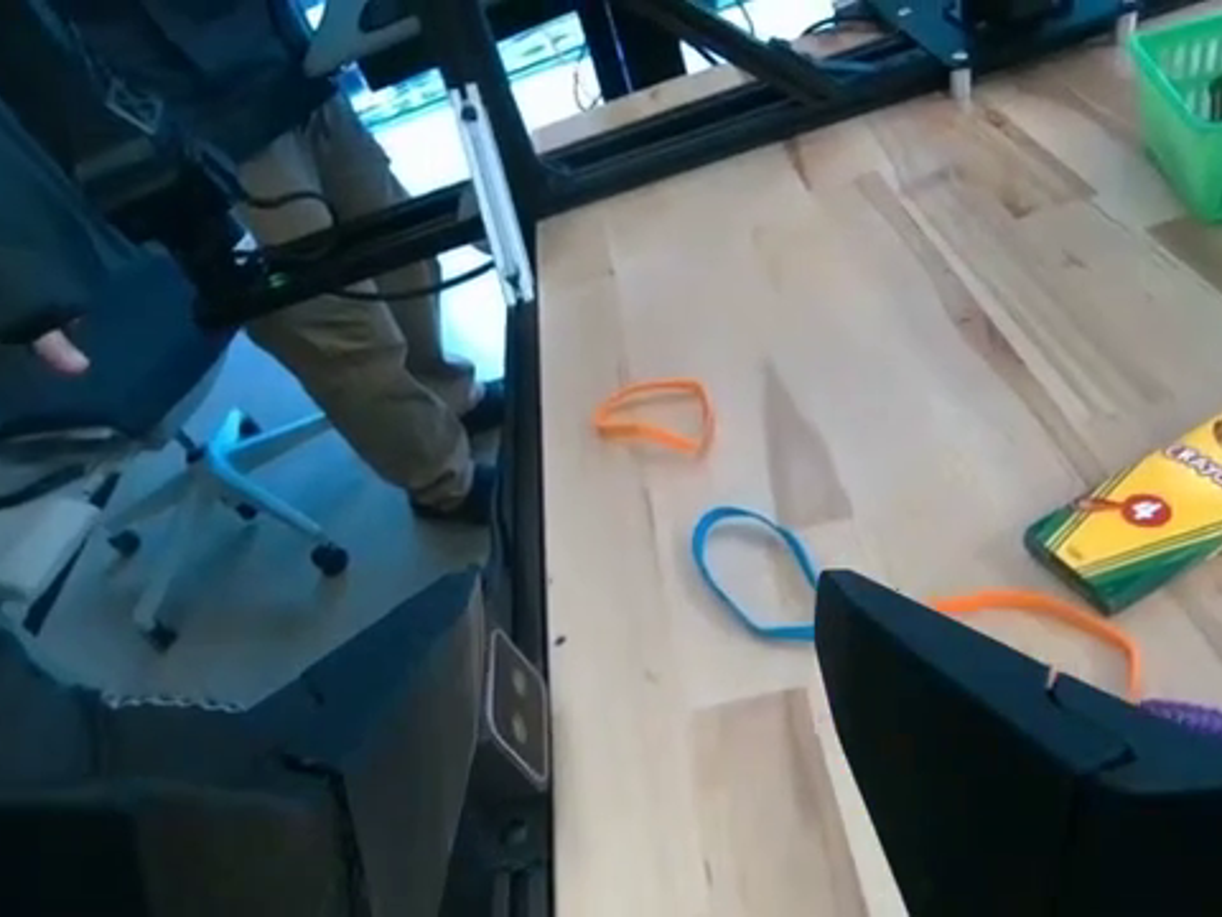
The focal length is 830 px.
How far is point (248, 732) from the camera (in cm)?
6.3
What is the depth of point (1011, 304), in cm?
39.6
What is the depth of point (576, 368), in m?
0.473
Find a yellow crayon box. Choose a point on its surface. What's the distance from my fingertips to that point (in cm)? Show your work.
Where the fingertips would meet: pixel (666, 597), depth ≈ 10.9 cm
Yellow crayon box: pixel (1172, 510), depth ≈ 28.0 cm
Forward = object depth - fingertip depth = 28.0 - 10.9 = 17.1 cm
Right of the fingertips ≈ 19.0 cm
Down from the fingertips ≈ 0.0 cm
Total distance = √(forward² + right² + down²) = √(17.1² + 19.0² + 0.0²) = 25.6 cm
